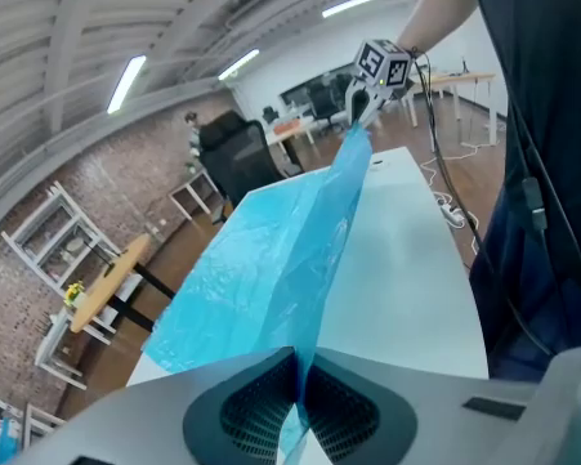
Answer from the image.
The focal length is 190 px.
Question: I'd like to know how much farther the surface at (345, 320) is than the surface at (384, 348) from where the camera is. [m]
Answer: About 0.049 m further away.

Question: What is the distance between the camera and the surface at (242, 352)? [m]
Answer: It's about 0.255 m away.

Question: Along the viewing direction, how far away is the surface at (344, 300)? [m]
Answer: It's 0.255 m away.

Question: camera to the surface at (146, 331) distance pls
[m]
Answer: Somewhere near 1.679 m.

Question: Estimate how far from the lens the surface at (137, 215) is. [m]
Answer: 3.074 m.

Question: How far away from the viewer does the surface at (162, 215) sit? [m]
Answer: Roughly 3.535 m from the viewpoint.

